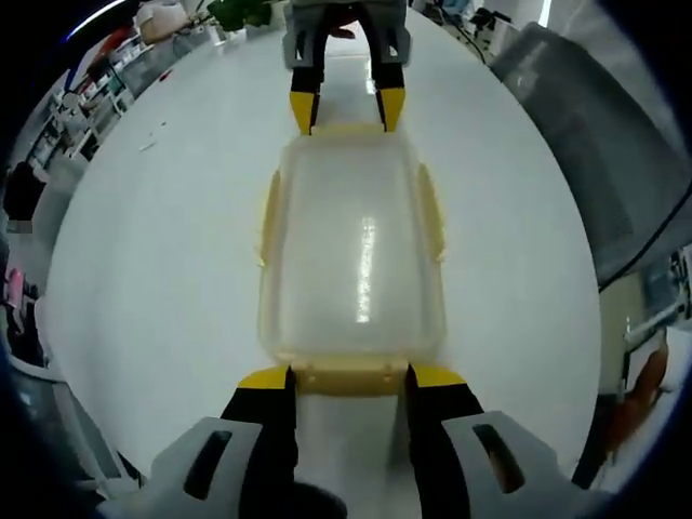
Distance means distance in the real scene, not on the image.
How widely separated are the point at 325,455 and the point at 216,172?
10.01 inches

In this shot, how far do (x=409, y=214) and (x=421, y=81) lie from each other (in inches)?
8.87

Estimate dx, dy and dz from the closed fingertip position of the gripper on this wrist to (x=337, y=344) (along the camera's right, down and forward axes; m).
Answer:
(-0.006, -0.001, 0.007)

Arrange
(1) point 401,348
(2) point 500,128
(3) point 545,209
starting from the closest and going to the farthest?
(1) point 401,348
(3) point 545,209
(2) point 500,128

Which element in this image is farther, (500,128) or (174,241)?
(500,128)

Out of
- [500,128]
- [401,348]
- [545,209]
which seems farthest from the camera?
[500,128]

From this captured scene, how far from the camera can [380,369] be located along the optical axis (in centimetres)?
10.7

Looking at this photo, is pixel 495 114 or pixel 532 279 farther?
pixel 495 114

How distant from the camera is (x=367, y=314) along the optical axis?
5.38 inches

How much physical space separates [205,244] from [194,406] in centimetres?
13.0

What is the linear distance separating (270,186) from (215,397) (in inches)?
6.65

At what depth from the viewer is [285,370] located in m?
0.098

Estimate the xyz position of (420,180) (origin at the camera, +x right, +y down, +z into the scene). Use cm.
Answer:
(5.4, -6.4, 16.8)

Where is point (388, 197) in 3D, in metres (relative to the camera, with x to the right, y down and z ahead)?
(0.027, -0.047, 0.164)

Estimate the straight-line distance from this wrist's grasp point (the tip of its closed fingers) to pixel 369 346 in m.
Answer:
0.014

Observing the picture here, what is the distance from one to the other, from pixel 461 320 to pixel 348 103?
23.7 cm

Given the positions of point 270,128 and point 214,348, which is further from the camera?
point 270,128

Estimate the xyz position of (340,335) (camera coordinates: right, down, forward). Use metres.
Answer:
(-0.007, 0.045, 0.133)

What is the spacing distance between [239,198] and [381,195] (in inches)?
4.60

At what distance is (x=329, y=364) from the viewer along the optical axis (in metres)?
0.111

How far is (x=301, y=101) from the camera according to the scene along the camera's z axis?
15.2 cm

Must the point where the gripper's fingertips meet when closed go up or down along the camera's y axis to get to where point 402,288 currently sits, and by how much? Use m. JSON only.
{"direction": "up", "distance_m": 0.034}

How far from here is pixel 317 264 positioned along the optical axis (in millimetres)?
149

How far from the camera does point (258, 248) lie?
0.156 m

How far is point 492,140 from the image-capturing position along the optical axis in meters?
0.186

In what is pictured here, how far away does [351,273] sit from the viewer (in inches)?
5.75

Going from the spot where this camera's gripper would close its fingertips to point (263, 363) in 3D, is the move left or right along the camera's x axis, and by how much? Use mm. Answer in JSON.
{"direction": "left", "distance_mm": 54}
